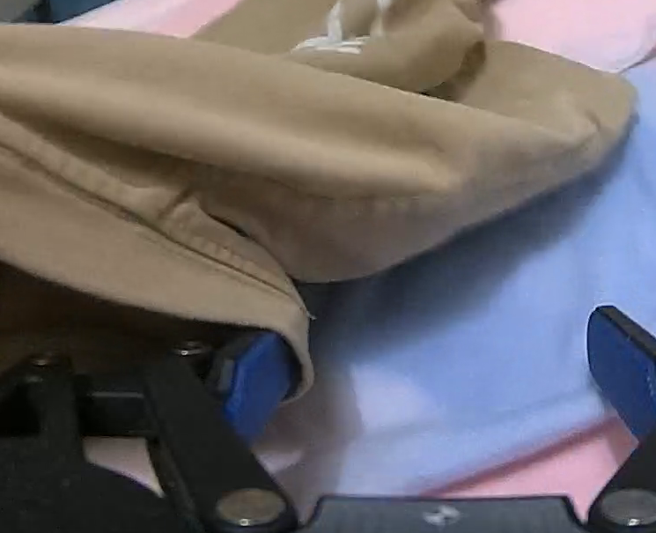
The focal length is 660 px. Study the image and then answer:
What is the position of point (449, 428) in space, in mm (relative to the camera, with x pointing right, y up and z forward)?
(31, -44, 171)

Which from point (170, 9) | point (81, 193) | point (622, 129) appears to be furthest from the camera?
point (170, 9)

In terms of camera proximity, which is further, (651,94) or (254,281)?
(651,94)

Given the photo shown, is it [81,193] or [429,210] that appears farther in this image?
[429,210]

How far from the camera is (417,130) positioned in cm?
15.1

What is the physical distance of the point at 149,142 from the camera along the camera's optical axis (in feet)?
0.387

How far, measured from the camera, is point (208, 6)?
1.638 feet

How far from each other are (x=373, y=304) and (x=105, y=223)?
113 mm

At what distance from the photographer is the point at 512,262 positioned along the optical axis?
0.218 metres

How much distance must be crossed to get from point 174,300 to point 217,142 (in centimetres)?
3.1

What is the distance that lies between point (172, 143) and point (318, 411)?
3.72 inches

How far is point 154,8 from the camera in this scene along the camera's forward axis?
0.530m

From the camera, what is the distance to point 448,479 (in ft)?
0.519

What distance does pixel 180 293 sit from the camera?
121 mm

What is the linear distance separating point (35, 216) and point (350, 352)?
11.2 centimetres

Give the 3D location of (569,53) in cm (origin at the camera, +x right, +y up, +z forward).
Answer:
(12.6, 11.1, 31.6)

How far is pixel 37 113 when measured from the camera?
111 millimetres

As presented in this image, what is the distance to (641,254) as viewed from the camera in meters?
0.207

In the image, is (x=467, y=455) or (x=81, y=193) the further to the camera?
(x=467, y=455)

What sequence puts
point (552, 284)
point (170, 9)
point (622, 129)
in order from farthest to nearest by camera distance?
point (170, 9)
point (622, 129)
point (552, 284)

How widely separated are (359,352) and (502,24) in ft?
0.777

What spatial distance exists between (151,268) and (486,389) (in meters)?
0.103

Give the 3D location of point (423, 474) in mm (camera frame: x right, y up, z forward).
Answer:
(22, -53, 161)
